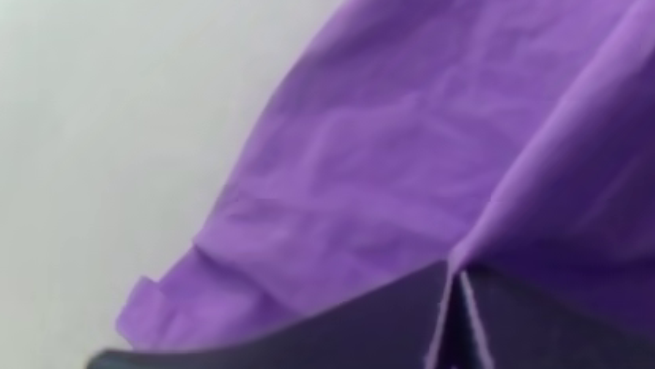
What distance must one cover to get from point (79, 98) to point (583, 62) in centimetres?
21.2

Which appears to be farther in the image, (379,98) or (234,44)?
(234,44)

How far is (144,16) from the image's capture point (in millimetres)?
228

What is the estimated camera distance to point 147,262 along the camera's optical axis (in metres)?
0.204

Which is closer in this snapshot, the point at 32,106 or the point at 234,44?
the point at 234,44

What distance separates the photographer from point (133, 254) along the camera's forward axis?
0.682 feet

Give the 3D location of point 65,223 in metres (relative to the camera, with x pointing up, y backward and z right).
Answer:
(-0.019, -0.224, -0.118)

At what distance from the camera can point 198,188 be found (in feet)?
0.661

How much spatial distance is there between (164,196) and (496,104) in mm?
128

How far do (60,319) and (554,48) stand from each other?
226mm

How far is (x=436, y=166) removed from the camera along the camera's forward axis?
16.4 centimetres

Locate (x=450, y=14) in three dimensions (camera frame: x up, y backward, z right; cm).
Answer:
(5.7, -17.3, 4.0)

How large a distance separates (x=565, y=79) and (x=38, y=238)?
0.756 ft

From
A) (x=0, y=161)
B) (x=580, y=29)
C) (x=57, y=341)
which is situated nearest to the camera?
(x=580, y=29)

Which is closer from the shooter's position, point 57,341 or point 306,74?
point 306,74

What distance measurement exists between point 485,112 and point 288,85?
67 mm

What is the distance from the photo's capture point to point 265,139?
181 mm

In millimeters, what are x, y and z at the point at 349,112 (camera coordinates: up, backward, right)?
(23, -175, 7)

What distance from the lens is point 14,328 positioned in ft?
0.750

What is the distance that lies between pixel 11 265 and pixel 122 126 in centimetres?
9.6

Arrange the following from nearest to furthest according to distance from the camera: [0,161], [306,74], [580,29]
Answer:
1. [580,29]
2. [306,74]
3. [0,161]

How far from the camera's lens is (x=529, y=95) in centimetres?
15.7

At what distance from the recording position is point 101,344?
208 millimetres
